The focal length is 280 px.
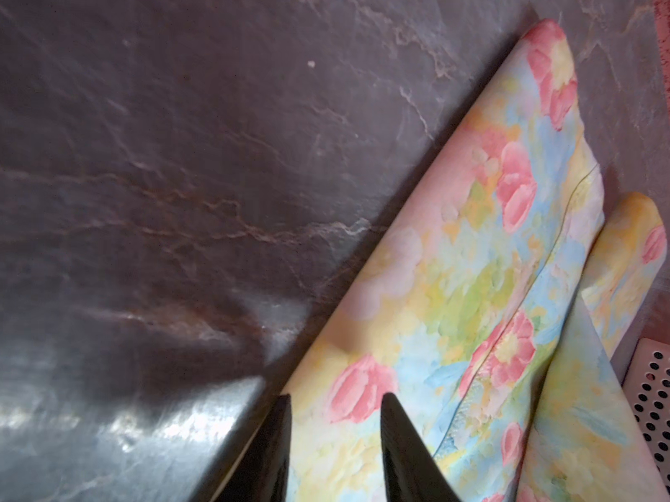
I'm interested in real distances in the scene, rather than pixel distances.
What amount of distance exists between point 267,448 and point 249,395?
1.40 inches

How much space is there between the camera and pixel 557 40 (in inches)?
5.20

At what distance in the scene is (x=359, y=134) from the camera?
10.5 centimetres

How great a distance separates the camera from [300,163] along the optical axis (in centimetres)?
9.6

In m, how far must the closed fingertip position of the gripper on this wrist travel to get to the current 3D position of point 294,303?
0.037

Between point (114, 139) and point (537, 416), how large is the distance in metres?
0.275

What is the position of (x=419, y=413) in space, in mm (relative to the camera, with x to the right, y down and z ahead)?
(40, 71, 133)

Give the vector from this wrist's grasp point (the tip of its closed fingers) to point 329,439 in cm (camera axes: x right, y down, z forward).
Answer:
(-0.3, 2.1, 1.8)

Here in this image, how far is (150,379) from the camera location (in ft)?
0.281

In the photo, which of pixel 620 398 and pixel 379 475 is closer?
pixel 379 475

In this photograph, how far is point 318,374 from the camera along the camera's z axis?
10.5 cm

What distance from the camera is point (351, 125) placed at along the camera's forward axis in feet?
0.336

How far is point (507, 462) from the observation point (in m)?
0.195

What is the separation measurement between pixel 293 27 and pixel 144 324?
0.308 ft

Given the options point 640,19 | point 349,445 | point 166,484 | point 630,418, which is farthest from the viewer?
point 640,19

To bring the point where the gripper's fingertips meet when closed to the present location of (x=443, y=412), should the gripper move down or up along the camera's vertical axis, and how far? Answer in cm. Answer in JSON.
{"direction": "down", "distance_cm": 2.7}

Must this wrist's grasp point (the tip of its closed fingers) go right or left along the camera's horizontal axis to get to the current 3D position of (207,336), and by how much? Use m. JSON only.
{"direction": "left", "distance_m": 0.042}

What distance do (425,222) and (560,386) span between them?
16.6cm

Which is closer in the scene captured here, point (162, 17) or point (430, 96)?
point (162, 17)

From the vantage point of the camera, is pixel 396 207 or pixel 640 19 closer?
pixel 396 207

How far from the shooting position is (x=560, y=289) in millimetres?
176

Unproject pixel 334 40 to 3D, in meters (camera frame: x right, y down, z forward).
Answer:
(0.000, -0.065, 0.093)

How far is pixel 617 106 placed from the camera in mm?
215

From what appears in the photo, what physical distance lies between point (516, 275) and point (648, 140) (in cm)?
25.9

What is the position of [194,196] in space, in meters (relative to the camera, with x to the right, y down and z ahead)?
(-0.040, -0.015, 0.081)

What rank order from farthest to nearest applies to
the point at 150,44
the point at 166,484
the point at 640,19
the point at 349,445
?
the point at 640,19 → the point at 349,445 → the point at 166,484 → the point at 150,44

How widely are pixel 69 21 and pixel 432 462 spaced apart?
12.5cm
